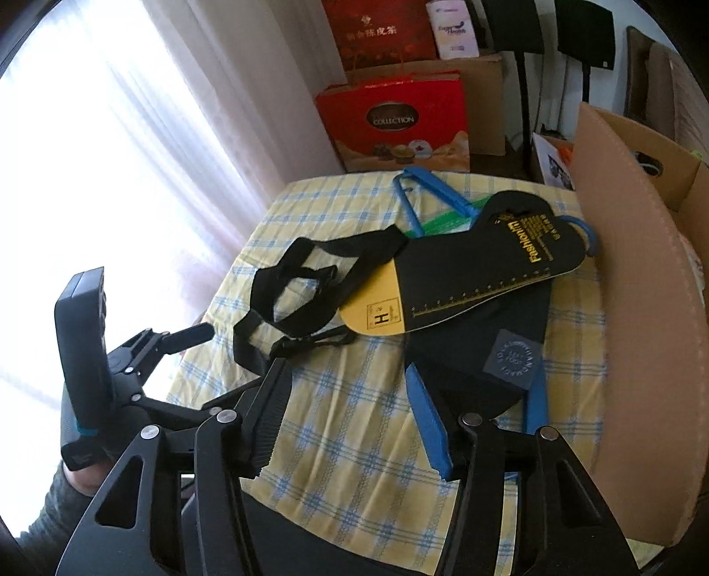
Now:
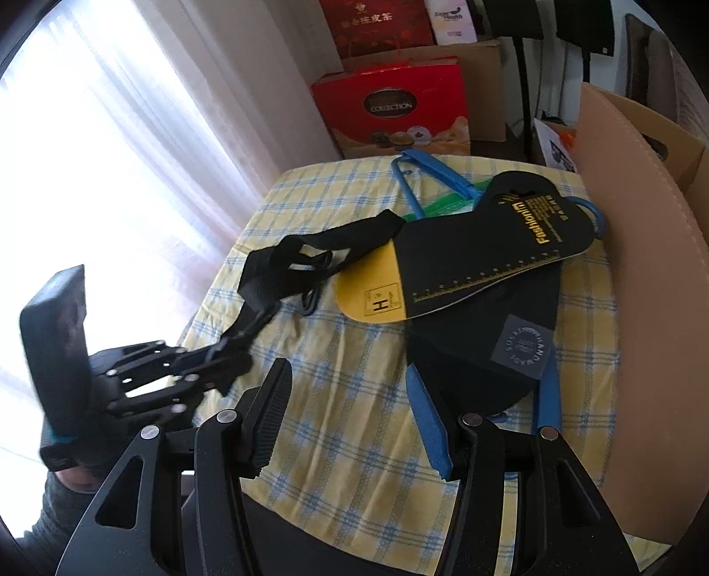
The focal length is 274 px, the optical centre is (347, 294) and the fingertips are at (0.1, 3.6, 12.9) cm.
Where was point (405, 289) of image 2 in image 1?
[404, 304]
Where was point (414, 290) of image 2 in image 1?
[413, 305]
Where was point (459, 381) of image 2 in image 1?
[453, 390]
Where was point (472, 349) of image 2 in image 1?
[466, 361]
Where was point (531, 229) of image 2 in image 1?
[525, 248]
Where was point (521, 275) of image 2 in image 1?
[514, 292]
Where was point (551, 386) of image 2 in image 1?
[539, 396]
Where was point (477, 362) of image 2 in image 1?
[469, 373]
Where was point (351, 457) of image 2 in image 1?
[351, 460]
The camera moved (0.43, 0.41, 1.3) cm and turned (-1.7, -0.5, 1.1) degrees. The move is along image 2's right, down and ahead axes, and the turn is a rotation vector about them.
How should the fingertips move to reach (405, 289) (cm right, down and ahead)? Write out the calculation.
Same point in image 1: (404, 304)
Lens distortion: small
Without the rotation = (404, 304) rotated by (1.7, 0.5, -1.1) degrees = (407, 295)
Disparity in y = 295 - 289 = 6 px, too small to triangulate
Depth ~ 18.7 cm
Right of the camera = (x - centre x) * depth / focal length = (405 - 347) * 18.7 / 274 = 4.0 cm
Down from the camera = (y - centre y) * depth / focal length = (289 - 294) * 18.7 / 274 = -0.3 cm
From the fingertips = (right, down, depth) - fingertips = (4.0, -0.3, 18.7) - (0.1, 3.6, 12.9) = (3.9, -3.9, 5.8) cm
Between the fingers? no
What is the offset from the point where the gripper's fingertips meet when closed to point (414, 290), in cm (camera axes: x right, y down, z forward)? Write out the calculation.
Same point in image 1: (413, 305)
Lens distortion: small
Without the rotation = (413, 305) rotated by (1.7, 0.5, -1.1) degrees = (416, 296)
Disparity in y = 296 - 290 = 6 px, too small to triangulate
Depth ~ 18.3 cm
Right of the camera = (x - centre x) * depth / focal length = (414 - 347) * 18.3 / 274 = 4.5 cm
Down from the camera = (y - centre y) * depth / focal length = (290 - 294) * 18.3 / 274 = -0.3 cm
From the fingertips = (right, down, depth) - fingertips = (4.5, -0.3, 18.3) - (0.1, 3.6, 12.9) = (4.4, -3.9, 5.4) cm
Between the fingers? no
